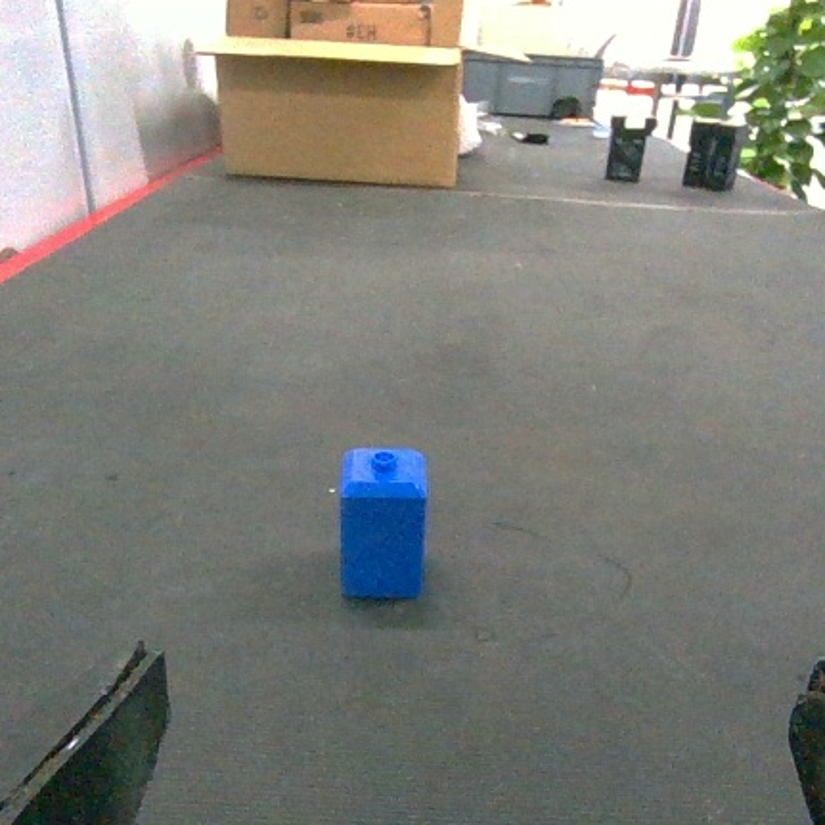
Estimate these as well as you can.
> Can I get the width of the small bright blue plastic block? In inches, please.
1.8
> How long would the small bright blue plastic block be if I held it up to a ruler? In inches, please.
3.3
